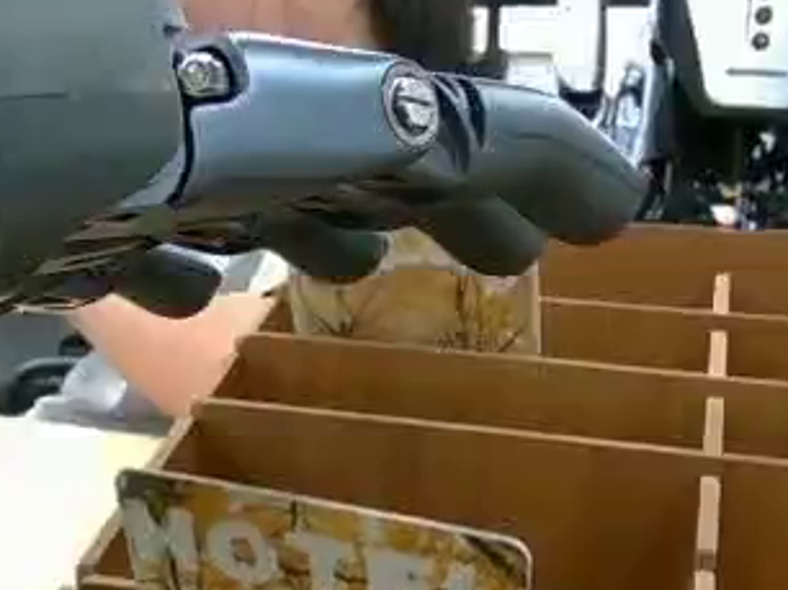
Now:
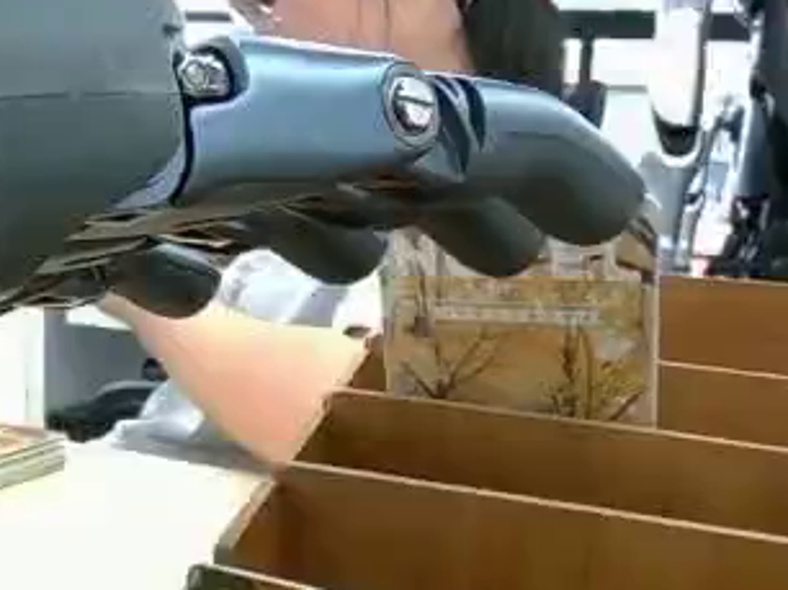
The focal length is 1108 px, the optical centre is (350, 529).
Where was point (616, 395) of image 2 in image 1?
[504, 329]
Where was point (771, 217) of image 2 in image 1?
[675, 179]
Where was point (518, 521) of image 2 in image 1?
[416, 442]
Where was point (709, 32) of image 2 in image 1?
out of view
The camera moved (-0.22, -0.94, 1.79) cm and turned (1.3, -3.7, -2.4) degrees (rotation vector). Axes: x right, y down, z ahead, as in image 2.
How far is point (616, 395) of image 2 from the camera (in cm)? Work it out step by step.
Same point in image 1: (504, 329)
Lens distortion: small
Corrected for the turn = (504, 329) rotated by (-1.3, 3.7, 2.4) degrees = (585, 361)
Disparity in y = 361 - 395 = -34 px
Pixels from centre = 361 - 529 = -168 px
Depth = (focal length · move down - pixels from centre · move ahead) / disparity = (1108 · (-0.94) - (-168) · 1.79) / (-34) = (-1041.52 - (-300.72)) / (-34) = -740.8 / (-34) = 21.8 cm
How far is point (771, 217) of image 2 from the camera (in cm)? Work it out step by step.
Same point in image 1: (675, 179)
Lens distortion: small
Corrected for the turn = (675, 179) rotated by (-1.3, 3.7, 2.4) degrees = (766, 215)
Disparity in x = 766 - 771 = -5 px, too small to triangulate
Depth ≈ 165.2 cm
